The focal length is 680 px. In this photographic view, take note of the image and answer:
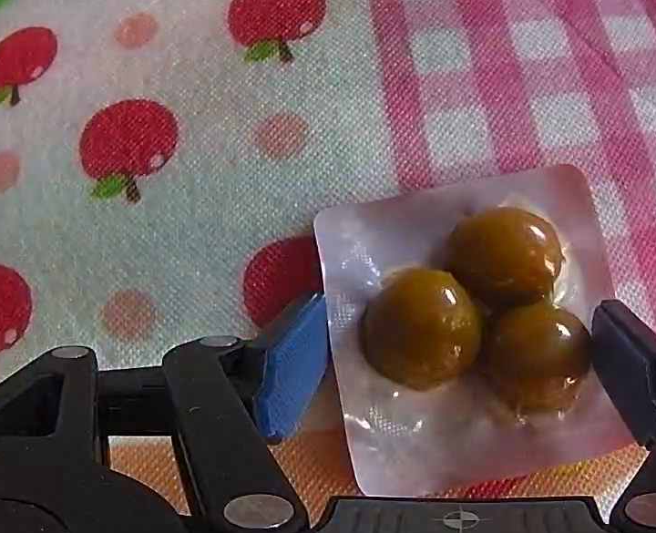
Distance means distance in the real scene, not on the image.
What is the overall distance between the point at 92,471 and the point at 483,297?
0.318ft

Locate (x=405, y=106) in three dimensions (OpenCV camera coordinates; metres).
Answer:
(0.021, -0.044, 0.184)

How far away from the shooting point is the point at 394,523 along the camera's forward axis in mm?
66

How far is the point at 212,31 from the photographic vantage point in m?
0.20

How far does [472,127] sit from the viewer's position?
18.1 centimetres

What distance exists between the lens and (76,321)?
0.17m

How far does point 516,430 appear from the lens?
14.7 cm

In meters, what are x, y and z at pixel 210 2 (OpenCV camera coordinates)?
(-0.039, -0.081, 0.201)

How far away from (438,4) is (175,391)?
15.0cm

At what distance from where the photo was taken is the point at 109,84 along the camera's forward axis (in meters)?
0.20

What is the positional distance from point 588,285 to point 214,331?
0.10m

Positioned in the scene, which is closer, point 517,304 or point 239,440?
point 239,440

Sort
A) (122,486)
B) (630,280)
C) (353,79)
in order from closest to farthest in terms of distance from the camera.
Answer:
(122,486) < (630,280) < (353,79)

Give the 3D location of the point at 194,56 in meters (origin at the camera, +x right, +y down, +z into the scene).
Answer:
(-0.041, -0.061, 0.195)

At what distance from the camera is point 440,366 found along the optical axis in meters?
0.14

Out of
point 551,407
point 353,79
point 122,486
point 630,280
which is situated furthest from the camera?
point 353,79

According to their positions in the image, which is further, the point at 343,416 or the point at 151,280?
the point at 151,280

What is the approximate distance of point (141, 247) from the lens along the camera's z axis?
0.18 m

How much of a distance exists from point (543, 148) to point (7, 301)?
0.508ft

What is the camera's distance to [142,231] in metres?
0.18

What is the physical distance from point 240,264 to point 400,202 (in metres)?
0.04

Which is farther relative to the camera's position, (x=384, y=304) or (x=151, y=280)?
(x=151, y=280)
